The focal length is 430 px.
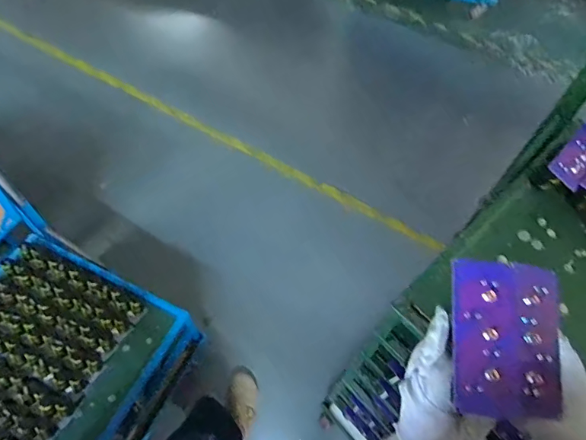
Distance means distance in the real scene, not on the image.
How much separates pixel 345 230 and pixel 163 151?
877 millimetres

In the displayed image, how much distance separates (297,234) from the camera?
1894 millimetres

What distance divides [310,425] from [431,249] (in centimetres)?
81.3

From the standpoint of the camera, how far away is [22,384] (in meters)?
1.05

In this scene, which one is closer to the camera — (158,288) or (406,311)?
(406,311)

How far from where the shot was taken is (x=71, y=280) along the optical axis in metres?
1.18

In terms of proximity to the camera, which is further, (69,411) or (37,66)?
(37,66)

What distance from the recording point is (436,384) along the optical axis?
0.40 m

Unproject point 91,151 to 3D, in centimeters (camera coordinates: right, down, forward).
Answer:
(-85.1, -28.8, 180.8)

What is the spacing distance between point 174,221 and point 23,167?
62.5cm

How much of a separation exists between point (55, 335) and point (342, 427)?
85.7cm

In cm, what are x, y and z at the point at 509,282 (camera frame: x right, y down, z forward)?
(21.1, 6.1, 41.8)

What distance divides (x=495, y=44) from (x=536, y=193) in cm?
218.1

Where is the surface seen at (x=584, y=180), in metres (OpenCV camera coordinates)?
(0.463, -0.064, 0.680)

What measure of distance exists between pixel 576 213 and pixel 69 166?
69.86 inches

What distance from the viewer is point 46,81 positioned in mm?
1762

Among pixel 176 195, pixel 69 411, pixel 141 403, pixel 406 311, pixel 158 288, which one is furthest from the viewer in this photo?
pixel 176 195

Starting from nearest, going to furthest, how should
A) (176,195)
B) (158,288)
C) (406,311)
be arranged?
(406,311) → (158,288) → (176,195)

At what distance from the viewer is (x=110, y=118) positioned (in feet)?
6.02

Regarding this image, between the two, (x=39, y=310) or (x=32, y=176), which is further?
(x=32, y=176)

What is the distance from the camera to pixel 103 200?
182.3 cm

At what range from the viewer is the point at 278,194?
6.294ft

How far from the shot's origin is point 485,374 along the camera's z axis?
0.38 m
